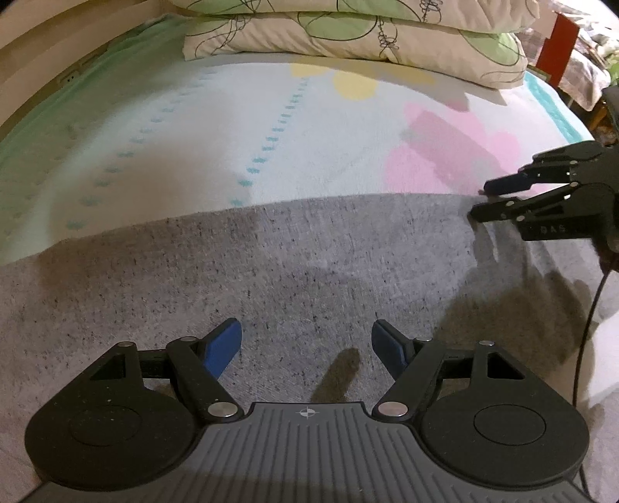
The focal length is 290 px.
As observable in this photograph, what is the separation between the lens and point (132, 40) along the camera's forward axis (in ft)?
1.597

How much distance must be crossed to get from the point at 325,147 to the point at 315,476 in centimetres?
28.0

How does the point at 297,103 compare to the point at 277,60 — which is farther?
the point at 277,60

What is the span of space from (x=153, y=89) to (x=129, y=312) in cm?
37.2

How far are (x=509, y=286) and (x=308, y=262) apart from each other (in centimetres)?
16.8

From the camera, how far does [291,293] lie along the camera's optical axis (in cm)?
18.9

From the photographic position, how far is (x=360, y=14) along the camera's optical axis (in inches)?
13.62

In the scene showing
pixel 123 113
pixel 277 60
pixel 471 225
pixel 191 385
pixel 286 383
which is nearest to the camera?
pixel 191 385

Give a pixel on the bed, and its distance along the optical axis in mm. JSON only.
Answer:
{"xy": [193, 128], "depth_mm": 291}

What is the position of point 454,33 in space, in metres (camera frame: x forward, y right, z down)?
(0.330, 0.252, -0.385)

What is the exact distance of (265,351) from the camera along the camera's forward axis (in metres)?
0.167

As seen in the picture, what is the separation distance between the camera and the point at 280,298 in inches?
7.34

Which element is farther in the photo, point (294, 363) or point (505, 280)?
point (505, 280)

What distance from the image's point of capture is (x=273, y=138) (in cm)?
28.2

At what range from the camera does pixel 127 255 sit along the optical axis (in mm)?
187

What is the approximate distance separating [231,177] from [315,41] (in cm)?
33.7

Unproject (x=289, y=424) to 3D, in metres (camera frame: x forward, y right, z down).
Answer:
(0.057, -0.004, 0.036)

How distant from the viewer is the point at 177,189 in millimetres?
241
